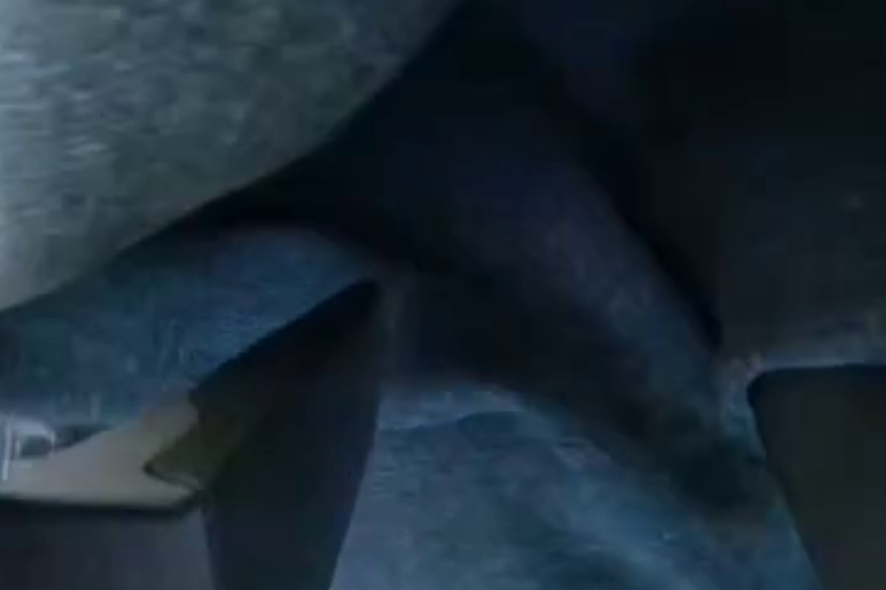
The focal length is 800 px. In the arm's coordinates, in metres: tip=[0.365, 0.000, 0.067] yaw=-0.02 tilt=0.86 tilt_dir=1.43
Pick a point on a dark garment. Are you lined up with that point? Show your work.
Dark garment: at (542, 295)
Going straight down, the gripper lands at: (559, 351)
Offset right in the image ≈ -0.002 m
Offset up in the image ≈ 0.007 m
Image right, in the arm's axes = (cos(yaw), sin(yaw)) = (cos(-0.02), sin(-0.02)) = (1.000, -0.020)
Image up, in the arm's axes = (-sin(yaw), cos(yaw)) = (0.020, 1.000)
Move = offset right × image right + offset up × image up = -0.002 × (1.000, -0.020) + 0.007 × (0.020, 1.000) = (-0.002, 0.007) m
New position = tip + move = (0.365, 0.000) + (-0.002, 0.007) = (0.363, 0.007) m
Distance to move = √((-0.002)² + 0.007²) = 0.007 m
Lined up (within 0.02 m)? 0.007 < 0.02, so yes
